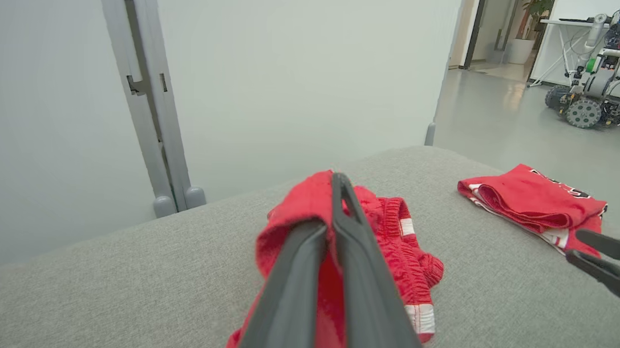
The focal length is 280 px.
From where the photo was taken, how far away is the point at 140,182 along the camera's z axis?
595 millimetres

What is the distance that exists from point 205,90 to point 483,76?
13.154ft

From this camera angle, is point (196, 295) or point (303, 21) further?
point (303, 21)

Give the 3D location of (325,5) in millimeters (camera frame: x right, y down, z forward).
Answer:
(41, -417, 667)

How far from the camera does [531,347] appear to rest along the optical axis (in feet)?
0.737

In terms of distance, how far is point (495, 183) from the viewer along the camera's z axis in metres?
0.387

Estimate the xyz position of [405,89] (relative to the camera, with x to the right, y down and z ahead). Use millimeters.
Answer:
(339, -299, 951)

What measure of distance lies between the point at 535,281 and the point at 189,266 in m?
0.367

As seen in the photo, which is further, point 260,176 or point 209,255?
point 260,176

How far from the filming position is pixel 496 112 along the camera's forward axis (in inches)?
87.16

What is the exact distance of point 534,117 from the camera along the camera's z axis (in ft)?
6.994

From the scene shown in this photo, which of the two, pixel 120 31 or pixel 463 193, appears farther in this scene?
pixel 120 31

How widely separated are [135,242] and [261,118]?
0.433m

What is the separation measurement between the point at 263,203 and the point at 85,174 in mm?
386

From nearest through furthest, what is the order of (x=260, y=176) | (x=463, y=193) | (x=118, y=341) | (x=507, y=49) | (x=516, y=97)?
(x=118, y=341) < (x=463, y=193) < (x=260, y=176) < (x=516, y=97) < (x=507, y=49)

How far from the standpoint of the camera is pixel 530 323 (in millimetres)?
242

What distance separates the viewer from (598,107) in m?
1.799

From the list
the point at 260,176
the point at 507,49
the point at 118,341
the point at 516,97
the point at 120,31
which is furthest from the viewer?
the point at 507,49

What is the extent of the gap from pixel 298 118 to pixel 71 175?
1.645 ft

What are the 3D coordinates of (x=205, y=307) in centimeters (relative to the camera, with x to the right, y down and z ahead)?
(-9.2, 11.8, 25.0)

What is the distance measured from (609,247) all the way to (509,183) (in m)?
0.226

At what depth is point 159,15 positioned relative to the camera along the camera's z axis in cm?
49.6

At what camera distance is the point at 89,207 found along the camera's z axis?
0.559 m
